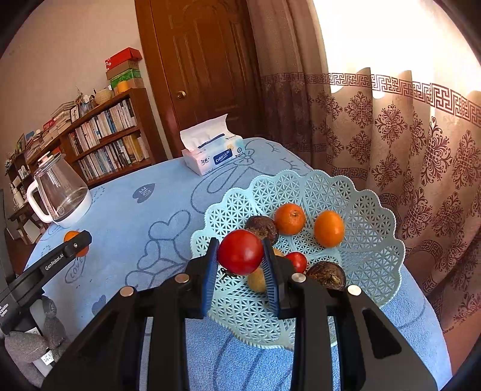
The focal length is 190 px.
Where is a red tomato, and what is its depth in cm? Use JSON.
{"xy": [241, 250], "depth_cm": 10.4}
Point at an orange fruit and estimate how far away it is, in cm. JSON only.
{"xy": [329, 224], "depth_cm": 18.6}
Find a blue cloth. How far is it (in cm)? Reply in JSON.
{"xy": [142, 217], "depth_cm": 31.4}
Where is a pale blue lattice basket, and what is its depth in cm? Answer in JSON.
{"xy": [369, 255], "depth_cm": 15.3}
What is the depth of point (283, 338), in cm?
10.8
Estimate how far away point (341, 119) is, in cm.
59.3
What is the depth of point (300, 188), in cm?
24.4
